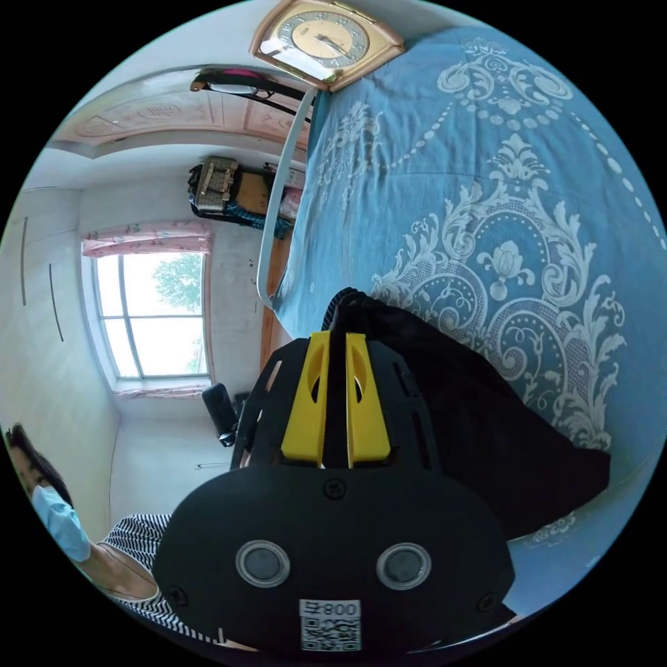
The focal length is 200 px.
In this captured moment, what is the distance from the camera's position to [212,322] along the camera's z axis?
3.21 m

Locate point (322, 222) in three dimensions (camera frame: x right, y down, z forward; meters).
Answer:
(-0.047, -0.358, 0.540)

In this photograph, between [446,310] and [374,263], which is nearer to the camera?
[446,310]

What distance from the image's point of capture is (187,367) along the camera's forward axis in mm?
3453

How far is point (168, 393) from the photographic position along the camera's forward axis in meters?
3.12

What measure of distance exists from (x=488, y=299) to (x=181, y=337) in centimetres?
441.2

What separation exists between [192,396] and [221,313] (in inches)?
77.18

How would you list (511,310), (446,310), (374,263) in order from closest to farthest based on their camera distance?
(511,310), (446,310), (374,263)

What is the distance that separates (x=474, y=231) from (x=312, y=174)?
673 mm

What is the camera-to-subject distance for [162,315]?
2.79 m

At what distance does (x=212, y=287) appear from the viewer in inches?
114.32

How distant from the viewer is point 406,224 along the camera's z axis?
0.969 ft

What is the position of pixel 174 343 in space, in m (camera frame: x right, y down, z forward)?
(-3.267, 0.084, 3.132)

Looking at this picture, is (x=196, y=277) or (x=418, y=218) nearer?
(x=418, y=218)

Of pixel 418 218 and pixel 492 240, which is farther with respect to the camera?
pixel 418 218

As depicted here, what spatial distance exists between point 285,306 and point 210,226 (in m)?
2.82

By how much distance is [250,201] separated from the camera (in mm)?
1845

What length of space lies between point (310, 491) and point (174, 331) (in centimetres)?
436.5

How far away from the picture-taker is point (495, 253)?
0.599 ft

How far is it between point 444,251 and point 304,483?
309 millimetres

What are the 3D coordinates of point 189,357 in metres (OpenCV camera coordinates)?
(-3.096, 0.377, 3.400)

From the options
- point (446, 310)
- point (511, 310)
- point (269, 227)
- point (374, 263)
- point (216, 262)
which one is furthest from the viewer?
point (216, 262)

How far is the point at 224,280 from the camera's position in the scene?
116.00 inches
